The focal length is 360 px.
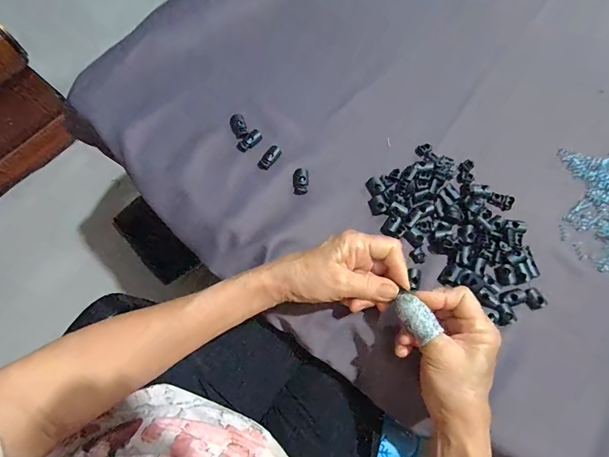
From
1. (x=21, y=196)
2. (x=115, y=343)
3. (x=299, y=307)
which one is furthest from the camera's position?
(x=21, y=196)

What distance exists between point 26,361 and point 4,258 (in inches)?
39.12

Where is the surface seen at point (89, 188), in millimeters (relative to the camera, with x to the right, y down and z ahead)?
(-592, -110, 983)

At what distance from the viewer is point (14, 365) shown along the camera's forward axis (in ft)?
0.864

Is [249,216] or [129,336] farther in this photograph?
[249,216]

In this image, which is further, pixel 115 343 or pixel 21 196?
pixel 21 196

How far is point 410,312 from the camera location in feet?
0.962

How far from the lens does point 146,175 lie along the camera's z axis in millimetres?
418

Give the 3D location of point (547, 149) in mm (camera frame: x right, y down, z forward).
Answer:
(286, -93, 420)

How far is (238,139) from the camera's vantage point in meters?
0.411

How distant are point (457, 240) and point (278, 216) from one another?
18.9 cm

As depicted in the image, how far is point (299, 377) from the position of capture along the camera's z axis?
1.373 feet

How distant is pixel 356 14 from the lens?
0.510 meters

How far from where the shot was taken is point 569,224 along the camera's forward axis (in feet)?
1.275

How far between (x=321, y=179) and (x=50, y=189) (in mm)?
931

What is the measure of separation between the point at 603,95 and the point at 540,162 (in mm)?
173

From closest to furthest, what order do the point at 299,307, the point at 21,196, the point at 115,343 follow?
the point at 115,343 → the point at 299,307 → the point at 21,196

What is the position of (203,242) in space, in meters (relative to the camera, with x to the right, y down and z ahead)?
(-0.110, 0.015, 0.391)

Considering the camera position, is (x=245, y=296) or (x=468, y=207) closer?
(x=245, y=296)

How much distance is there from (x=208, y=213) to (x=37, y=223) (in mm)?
890

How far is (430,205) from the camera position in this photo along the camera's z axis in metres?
0.384

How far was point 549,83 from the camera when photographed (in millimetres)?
463

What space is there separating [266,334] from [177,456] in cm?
15.7
